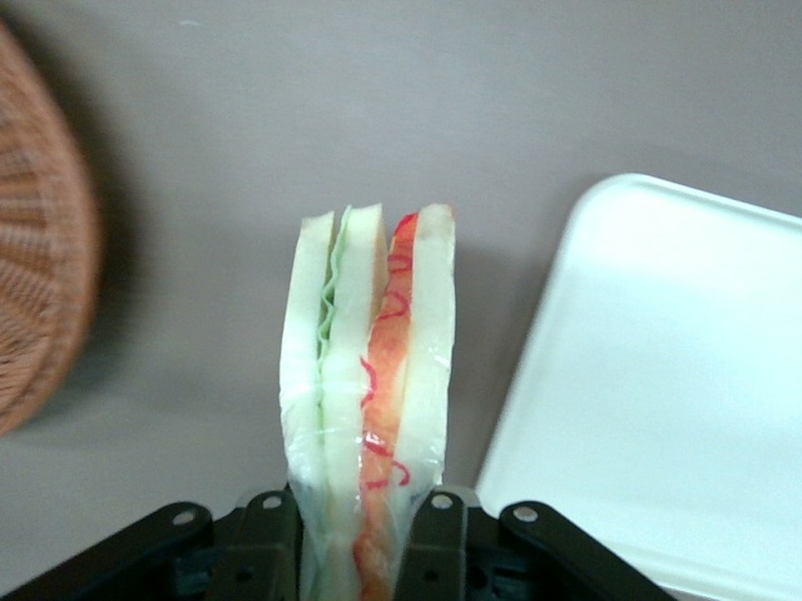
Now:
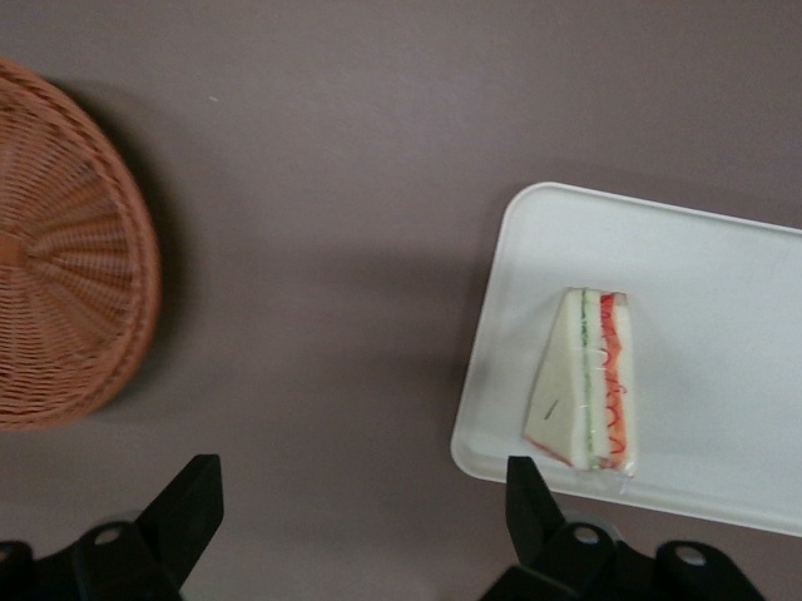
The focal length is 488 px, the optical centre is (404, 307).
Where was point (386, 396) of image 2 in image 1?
hidden
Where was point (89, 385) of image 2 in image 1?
out of view
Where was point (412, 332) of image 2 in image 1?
hidden
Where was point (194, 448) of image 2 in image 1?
[141, 484]
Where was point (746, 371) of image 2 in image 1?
out of view
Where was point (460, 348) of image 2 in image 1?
[494, 382]
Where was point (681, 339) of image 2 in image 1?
[779, 390]
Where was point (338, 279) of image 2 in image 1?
hidden
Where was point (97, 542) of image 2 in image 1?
on the gripper
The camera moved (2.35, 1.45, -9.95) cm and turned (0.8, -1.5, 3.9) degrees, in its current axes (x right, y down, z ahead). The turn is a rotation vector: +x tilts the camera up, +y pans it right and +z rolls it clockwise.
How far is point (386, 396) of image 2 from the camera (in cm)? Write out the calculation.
Same point in image 1: hidden, so can't triangulate
Depth ≈ 43.7 cm
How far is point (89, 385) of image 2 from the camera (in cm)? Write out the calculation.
Same point in image 1: out of view, so can't triangulate
Depth ≈ 39.7 cm
